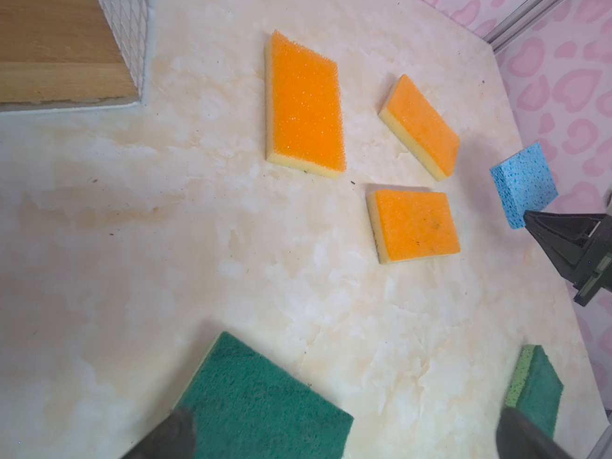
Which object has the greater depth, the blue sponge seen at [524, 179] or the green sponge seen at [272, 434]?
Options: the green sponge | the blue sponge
the blue sponge
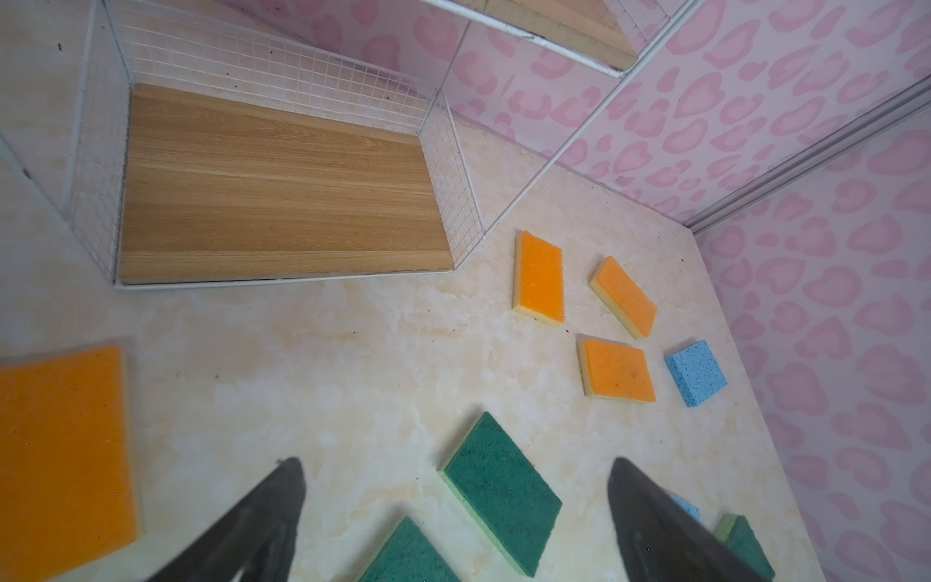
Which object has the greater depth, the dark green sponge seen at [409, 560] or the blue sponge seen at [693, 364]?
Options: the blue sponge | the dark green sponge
the blue sponge
